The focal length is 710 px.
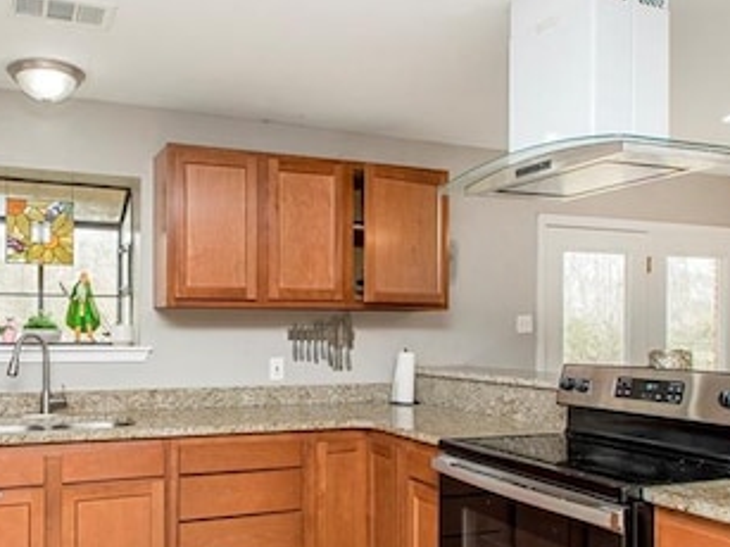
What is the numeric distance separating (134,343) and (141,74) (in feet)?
4.10

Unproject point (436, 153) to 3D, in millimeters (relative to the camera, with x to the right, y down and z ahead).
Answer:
(385, -702, 4445)

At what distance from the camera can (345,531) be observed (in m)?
3.07

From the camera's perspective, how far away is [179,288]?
3.13 meters

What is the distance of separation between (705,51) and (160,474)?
9.15ft

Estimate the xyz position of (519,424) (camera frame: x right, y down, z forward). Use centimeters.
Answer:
(63, 65, 314)

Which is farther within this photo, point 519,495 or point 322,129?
point 322,129

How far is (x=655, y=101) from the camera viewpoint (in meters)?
2.41

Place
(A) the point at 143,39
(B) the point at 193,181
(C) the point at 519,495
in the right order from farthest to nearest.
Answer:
(B) the point at 193,181 → (A) the point at 143,39 → (C) the point at 519,495

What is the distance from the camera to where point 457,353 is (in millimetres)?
4375

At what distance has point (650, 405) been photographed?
2.43m

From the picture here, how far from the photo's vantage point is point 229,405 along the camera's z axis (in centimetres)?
348

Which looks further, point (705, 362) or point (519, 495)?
point (705, 362)

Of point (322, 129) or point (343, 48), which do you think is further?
point (322, 129)

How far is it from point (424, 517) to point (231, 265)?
4.58 ft

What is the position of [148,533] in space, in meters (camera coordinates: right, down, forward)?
(-0.86, 1.04, 2.63)

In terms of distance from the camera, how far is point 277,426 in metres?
2.95

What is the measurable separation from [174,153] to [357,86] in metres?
0.90

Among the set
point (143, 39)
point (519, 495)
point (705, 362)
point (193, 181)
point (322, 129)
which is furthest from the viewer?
point (705, 362)

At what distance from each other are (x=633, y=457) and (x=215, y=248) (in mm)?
1882

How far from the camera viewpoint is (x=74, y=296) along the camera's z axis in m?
3.25

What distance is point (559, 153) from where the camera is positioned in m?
2.30

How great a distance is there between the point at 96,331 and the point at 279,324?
0.96 m
